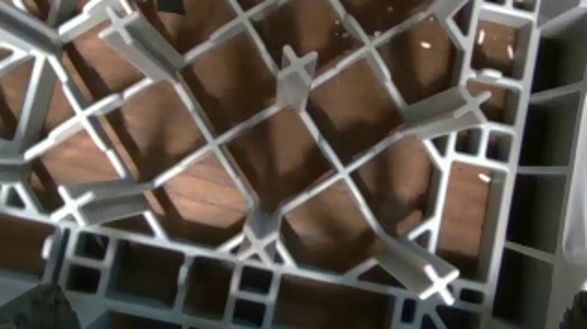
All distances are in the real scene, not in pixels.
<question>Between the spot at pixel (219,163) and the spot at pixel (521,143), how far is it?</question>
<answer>12.9 cm</answer>
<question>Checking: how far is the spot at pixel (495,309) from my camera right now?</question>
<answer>25.3 cm</answer>
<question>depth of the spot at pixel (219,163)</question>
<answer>26.1 cm</answer>
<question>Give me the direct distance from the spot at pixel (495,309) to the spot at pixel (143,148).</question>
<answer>16.3 cm</answer>
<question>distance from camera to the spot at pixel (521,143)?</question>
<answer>25.1 cm</answer>
